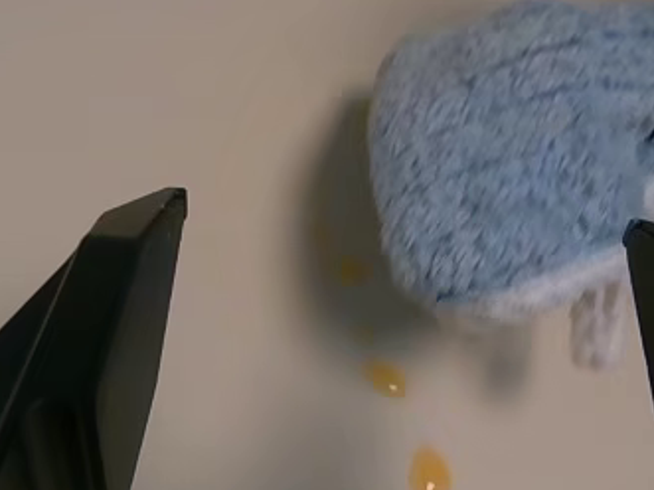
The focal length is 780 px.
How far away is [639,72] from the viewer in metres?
0.208

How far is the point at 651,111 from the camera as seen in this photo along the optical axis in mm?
209

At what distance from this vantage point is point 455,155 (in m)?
0.199

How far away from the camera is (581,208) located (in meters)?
0.191

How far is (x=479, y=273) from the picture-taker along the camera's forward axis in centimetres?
18.4

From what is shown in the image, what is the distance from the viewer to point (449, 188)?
0.638ft
